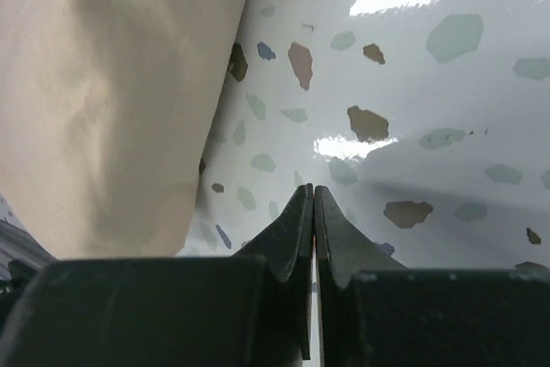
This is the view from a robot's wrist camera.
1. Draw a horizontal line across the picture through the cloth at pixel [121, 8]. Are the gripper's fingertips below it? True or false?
true
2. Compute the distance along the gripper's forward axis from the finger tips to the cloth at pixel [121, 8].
approx. 4.4cm
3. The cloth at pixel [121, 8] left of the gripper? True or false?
true
